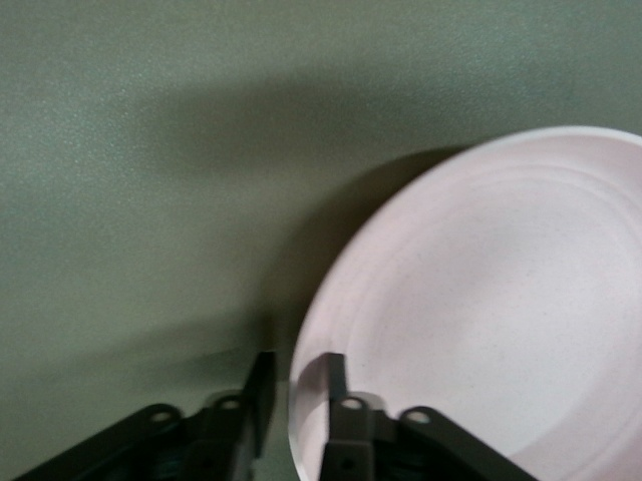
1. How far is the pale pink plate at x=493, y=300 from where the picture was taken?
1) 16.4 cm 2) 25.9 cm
1) 16.4 cm
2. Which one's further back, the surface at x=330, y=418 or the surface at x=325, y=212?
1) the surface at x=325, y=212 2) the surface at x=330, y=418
1) the surface at x=325, y=212
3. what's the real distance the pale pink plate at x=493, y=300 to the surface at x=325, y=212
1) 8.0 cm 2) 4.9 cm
1) 8.0 cm
